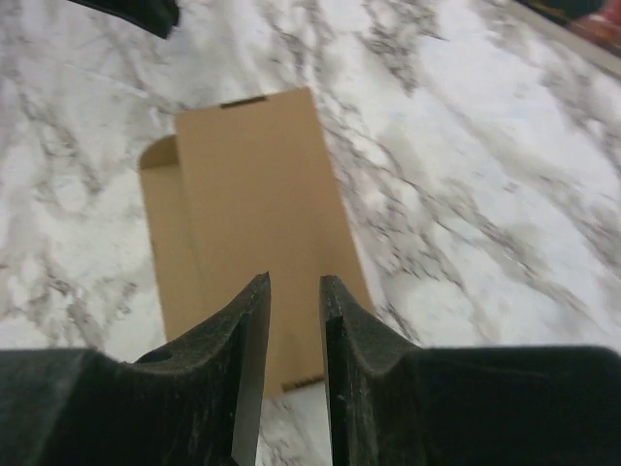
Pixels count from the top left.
(1) Output the position of the book relative to the camera: x, y, z in centimetres, axes x forward, y right, z down.
Solution: (28.4, 20.5, -15.8)
